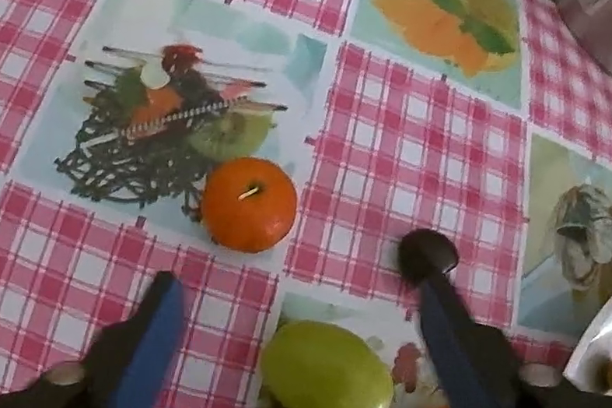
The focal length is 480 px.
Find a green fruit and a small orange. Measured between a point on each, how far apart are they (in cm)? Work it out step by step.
Green fruit: pixel (320, 370), depth ~ 15.3 cm
Small orange: pixel (247, 209), depth ~ 17.2 cm
Difference in the image plane ~ 6.0 cm
Depth difference = 17.2 - 15.3 = 1.9 cm
Straight-line distance = sqrt(difference in the image plane**2 + depth difference**2) = sqrt(6.0**2 + 1.9**2) = 6.3 cm
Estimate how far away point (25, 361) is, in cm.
15.2
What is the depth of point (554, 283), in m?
0.233
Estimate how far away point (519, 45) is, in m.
0.287
